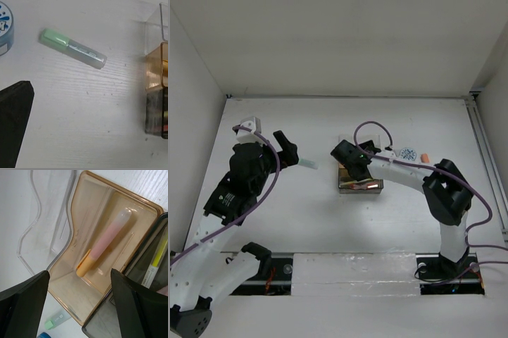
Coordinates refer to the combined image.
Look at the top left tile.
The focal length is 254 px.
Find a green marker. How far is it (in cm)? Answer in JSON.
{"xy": [72, 48], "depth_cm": 42.4}
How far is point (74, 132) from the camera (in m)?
0.397
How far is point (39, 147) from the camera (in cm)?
37.3
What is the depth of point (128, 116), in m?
0.439
